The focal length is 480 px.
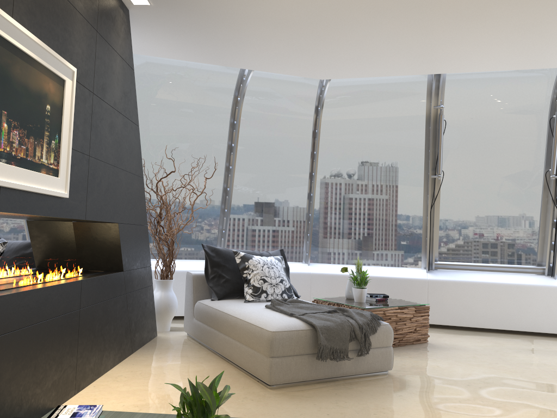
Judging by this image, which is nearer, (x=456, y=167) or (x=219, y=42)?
(x=219, y=42)

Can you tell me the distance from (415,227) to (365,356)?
323 centimetres

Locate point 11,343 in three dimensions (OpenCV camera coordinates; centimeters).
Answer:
(-135, 68, 243)

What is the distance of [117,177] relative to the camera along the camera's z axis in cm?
382

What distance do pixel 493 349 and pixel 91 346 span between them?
3973 mm

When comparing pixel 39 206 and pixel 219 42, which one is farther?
pixel 219 42

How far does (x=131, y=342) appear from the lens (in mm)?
4292

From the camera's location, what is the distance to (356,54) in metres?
4.70

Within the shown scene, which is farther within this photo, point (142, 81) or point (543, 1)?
point (142, 81)

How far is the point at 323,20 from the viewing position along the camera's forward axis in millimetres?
4014

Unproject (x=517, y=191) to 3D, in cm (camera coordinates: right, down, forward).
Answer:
(309, -23, 625)

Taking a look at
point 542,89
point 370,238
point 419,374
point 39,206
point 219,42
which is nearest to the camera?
point 39,206

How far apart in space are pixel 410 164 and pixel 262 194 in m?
2.05

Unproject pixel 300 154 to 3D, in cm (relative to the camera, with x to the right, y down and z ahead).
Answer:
(31, -77, 677)

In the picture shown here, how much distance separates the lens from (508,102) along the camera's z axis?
6018 mm

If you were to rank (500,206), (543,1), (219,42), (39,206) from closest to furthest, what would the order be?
(39,206)
(543,1)
(219,42)
(500,206)

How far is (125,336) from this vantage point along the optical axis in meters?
4.14

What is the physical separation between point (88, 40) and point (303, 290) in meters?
4.38

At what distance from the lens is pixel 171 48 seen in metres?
4.72

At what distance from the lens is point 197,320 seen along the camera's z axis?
16.0 feet

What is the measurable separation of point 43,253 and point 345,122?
14.3ft

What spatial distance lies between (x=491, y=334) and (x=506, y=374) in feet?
6.35

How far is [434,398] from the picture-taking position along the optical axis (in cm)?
340
